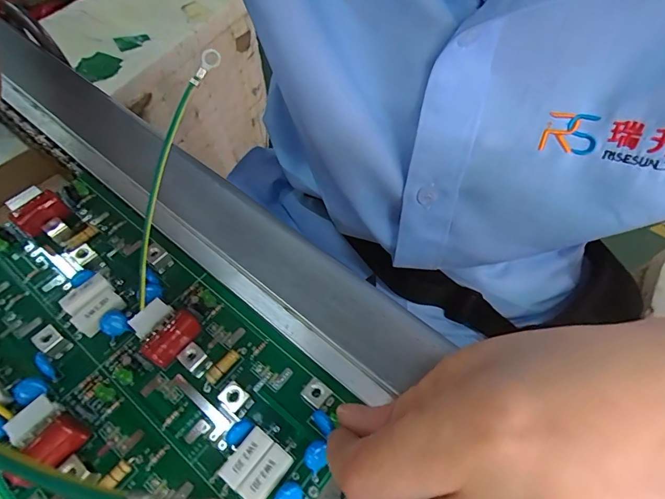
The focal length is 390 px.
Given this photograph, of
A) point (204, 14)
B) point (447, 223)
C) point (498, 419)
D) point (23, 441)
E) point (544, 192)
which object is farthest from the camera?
point (204, 14)

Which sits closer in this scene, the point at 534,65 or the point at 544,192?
the point at 534,65

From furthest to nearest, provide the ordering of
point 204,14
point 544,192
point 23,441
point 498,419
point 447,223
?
point 204,14 → point 447,223 → point 544,192 → point 23,441 → point 498,419

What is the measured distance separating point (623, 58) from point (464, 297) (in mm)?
200

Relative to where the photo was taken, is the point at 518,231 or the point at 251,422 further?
the point at 518,231

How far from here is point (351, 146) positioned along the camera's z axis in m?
0.207

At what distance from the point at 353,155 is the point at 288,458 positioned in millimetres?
145

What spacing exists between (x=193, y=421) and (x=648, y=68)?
236mm

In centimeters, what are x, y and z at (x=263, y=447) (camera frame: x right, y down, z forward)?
(-2.8, 8.0, 15.9)

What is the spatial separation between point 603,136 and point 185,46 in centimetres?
79.9

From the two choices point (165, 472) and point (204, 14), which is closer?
point (165, 472)

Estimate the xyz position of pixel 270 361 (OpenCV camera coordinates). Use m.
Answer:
(-0.029, 0.053, 0.186)

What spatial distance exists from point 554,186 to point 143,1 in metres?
0.802

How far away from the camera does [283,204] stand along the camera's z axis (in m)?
0.399

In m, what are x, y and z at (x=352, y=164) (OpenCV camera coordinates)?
(0.011, -0.046, 0.213)

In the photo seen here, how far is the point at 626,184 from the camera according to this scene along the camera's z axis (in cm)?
17.4

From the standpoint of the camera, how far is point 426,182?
21.1 centimetres

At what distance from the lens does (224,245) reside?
205 mm

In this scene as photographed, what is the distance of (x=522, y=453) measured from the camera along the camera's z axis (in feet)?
0.305

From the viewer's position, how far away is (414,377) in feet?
0.564

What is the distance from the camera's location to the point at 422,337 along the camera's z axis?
0.181 metres

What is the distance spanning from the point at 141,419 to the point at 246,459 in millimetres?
53

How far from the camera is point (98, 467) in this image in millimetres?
162
